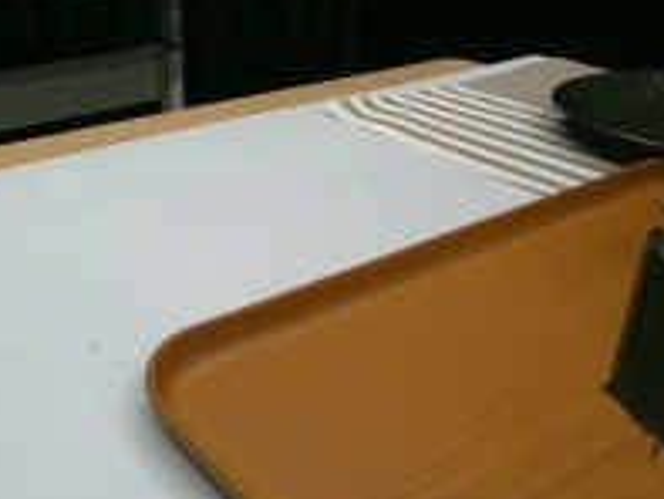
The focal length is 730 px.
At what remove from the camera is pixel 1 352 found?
269 millimetres

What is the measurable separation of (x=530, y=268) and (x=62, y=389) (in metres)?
0.222

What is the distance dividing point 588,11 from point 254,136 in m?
0.706

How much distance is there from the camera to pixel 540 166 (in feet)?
1.617

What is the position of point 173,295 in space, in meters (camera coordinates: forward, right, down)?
(0.319, -0.071, 0.020)

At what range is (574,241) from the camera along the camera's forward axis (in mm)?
394

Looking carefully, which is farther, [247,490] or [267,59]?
[267,59]

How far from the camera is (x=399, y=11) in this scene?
1.441m

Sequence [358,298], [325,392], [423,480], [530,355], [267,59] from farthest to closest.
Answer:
[267,59] > [358,298] > [530,355] > [325,392] > [423,480]

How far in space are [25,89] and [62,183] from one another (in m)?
1.423

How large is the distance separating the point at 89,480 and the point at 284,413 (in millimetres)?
70

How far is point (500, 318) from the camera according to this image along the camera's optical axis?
0.321 m

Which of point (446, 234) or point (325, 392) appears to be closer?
point (325, 392)

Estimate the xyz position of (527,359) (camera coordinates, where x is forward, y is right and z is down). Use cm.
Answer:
(29.6, 7.3, 4.2)

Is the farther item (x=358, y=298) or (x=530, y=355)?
(x=358, y=298)

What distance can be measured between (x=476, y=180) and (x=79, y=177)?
0.244 m

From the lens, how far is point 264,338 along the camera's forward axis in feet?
0.949

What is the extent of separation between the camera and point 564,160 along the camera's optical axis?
0.505m

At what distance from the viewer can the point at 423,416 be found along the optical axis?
10.13 inches

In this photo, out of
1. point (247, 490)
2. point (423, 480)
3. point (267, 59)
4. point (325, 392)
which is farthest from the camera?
point (267, 59)

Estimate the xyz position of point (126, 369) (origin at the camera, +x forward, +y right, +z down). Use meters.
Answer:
(0.268, -0.078, 0.045)

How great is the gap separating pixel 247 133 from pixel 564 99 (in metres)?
0.221

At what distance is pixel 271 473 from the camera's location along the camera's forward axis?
0.225 metres
